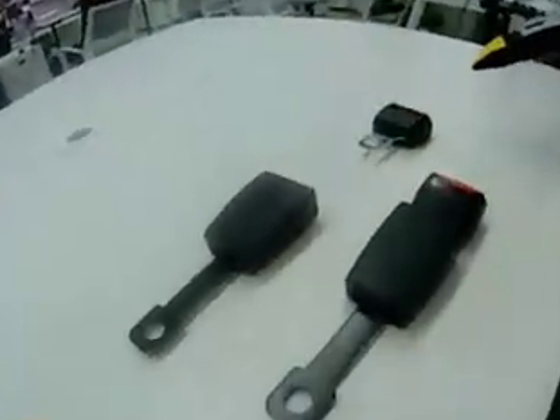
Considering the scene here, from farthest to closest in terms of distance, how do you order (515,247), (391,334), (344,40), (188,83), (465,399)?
(344,40), (188,83), (515,247), (391,334), (465,399)

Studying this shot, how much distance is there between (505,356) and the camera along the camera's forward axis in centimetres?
18.2

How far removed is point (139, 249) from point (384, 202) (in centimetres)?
19.3

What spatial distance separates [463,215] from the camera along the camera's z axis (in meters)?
0.24

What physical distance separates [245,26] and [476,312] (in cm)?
82.1

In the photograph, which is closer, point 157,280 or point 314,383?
point 314,383

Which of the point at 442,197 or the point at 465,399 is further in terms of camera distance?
the point at 442,197

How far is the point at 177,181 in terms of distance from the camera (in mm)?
343

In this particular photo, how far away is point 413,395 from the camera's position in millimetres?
171

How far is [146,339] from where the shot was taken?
8.09 inches

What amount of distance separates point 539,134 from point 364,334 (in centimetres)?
35.0

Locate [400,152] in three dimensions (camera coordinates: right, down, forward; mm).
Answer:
(114, -56, 348)

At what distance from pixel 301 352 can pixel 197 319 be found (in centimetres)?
6.7

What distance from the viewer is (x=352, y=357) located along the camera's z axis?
191mm

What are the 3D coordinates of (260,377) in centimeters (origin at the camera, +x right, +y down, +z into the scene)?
(-1.0, 8.8, 18.8)

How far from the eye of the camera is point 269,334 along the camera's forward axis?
20.9cm

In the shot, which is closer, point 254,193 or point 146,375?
point 146,375

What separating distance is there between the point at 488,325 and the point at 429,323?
39 mm

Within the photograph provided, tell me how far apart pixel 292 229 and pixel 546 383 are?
0.19 metres

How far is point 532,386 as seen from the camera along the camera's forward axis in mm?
164

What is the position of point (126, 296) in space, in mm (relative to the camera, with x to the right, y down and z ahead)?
(-105, 58, 242)

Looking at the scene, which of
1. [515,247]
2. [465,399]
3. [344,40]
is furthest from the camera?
[344,40]

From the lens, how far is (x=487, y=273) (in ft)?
0.76
